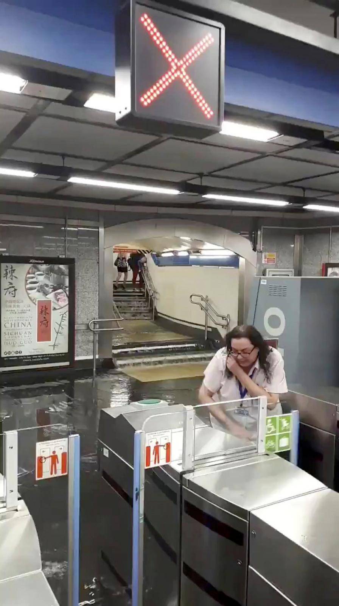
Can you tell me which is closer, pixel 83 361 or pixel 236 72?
pixel 236 72

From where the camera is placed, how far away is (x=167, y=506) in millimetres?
2037

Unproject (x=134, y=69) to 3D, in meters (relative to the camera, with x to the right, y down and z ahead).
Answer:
(-0.12, -0.77, 1.57)

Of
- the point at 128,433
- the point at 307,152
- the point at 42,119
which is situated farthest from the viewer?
the point at 307,152

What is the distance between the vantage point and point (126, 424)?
2.20 metres

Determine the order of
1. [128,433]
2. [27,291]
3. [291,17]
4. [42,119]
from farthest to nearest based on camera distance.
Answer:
1. [27,291]
2. [42,119]
3. [291,17]
4. [128,433]

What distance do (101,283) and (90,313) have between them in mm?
535

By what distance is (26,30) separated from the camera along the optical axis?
1882 millimetres

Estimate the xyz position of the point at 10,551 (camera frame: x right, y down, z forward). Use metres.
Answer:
(-0.48, 0.75, 1.44)

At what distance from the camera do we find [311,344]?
12.8 ft

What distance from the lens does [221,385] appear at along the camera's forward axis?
279 centimetres

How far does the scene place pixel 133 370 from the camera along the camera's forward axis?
26.3 feet

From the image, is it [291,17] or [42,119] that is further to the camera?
[42,119]

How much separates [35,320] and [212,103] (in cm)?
582

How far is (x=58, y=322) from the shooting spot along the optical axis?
7281mm

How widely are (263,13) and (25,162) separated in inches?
135

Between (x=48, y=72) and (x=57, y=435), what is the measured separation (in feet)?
10.9

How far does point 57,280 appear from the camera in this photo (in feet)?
23.8

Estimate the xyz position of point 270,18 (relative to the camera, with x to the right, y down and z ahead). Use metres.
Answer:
(0.44, -1.25, 2.08)

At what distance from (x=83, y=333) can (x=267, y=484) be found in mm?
6333

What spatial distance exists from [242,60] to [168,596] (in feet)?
8.86

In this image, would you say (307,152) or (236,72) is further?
(307,152)

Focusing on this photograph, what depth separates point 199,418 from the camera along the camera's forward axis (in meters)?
2.54
